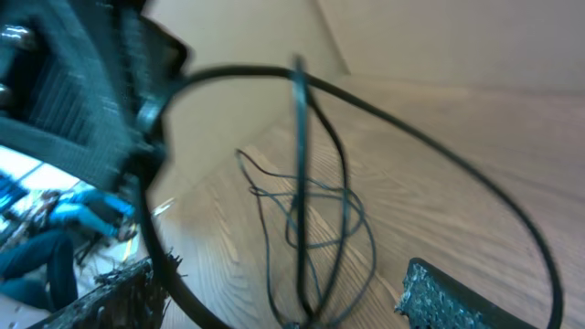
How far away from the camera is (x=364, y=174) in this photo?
52.9 cm

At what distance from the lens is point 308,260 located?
44.3 centimetres

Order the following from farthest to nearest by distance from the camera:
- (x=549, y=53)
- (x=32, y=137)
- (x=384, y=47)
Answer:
(x=384, y=47) > (x=549, y=53) > (x=32, y=137)

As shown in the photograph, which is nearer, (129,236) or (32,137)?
(32,137)

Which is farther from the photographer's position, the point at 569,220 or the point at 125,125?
the point at 569,220

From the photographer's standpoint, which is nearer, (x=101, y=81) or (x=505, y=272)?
(x=101, y=81)

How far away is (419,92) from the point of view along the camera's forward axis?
0.641 metres

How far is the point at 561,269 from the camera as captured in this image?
27.2cm

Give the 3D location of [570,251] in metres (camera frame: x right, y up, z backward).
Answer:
(0.265, -0.084, -0.278)

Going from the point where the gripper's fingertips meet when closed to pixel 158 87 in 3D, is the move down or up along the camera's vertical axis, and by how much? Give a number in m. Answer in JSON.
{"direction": "up", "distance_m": 0.060}

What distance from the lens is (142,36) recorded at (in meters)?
0.108

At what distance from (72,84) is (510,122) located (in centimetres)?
53.0

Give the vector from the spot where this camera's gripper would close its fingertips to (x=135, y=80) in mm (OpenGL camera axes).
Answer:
(-50, 61, 0)

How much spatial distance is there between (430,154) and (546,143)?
0.143 m

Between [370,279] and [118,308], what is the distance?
34.9 cm

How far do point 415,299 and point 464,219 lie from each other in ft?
1.072

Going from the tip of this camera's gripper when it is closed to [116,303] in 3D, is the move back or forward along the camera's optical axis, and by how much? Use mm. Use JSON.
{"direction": "back", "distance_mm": 30}

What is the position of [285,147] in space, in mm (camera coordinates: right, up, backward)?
(-12, 41, -785)

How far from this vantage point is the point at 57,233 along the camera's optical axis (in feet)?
5.399

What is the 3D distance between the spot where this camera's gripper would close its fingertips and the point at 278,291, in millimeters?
368

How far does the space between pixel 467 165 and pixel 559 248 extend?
0.497 ft

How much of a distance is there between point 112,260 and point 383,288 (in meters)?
3.134

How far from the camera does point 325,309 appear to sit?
0.367 m

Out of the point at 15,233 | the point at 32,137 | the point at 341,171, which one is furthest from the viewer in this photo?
the point at 15,233

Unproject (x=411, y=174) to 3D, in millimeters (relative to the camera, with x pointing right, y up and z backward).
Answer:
(191, -17, -467)

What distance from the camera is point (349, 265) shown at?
15.70 inches

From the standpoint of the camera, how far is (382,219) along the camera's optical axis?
0.429m
